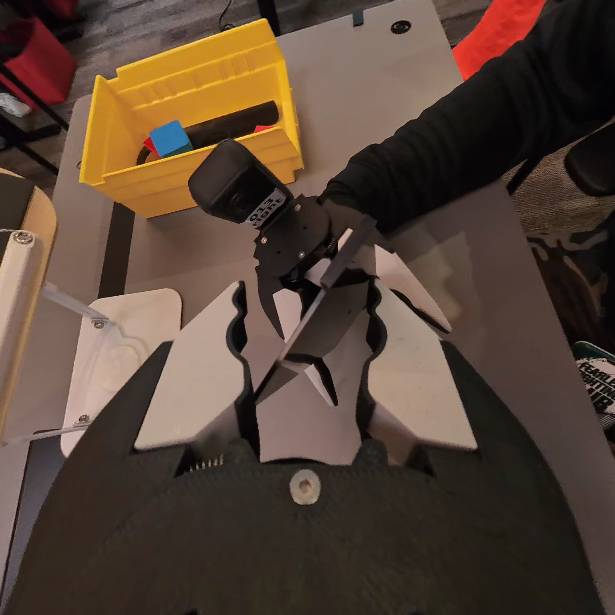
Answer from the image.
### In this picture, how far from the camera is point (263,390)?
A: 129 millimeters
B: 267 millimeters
A

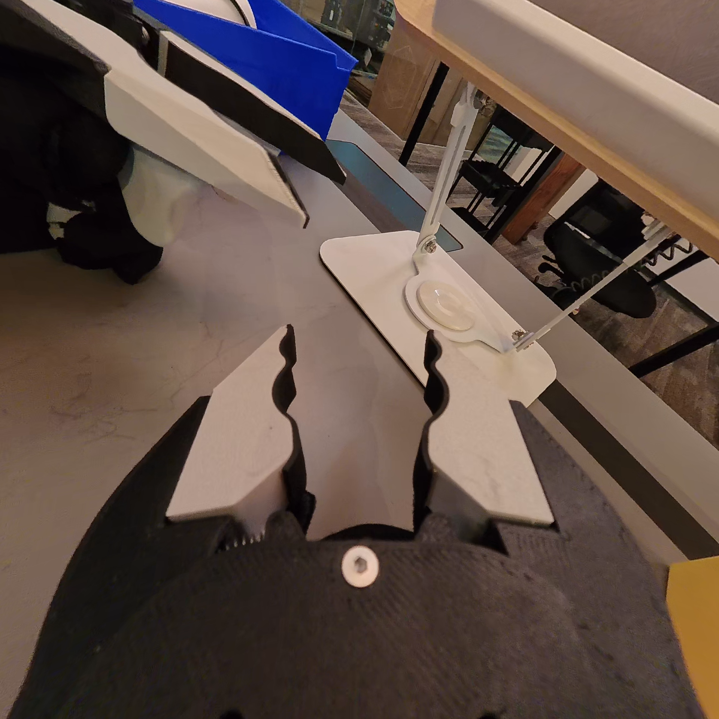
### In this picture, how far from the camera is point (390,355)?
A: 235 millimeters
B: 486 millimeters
A

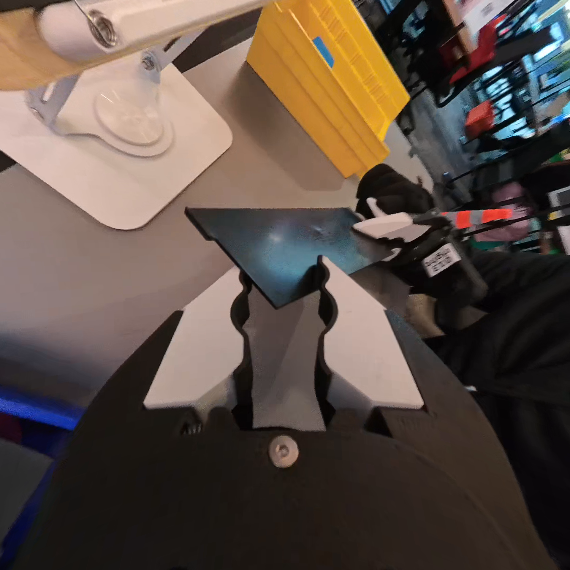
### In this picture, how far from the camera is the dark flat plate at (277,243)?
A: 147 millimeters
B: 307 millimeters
A

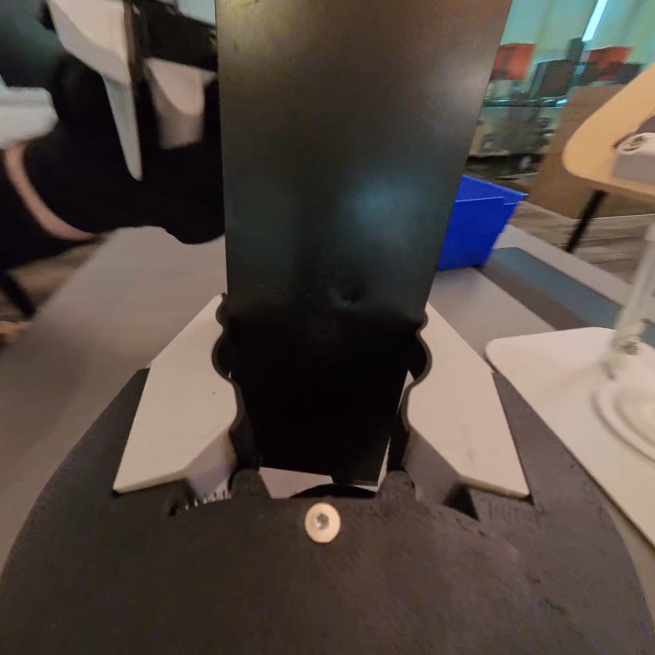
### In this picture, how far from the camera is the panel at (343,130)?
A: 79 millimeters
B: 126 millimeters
A

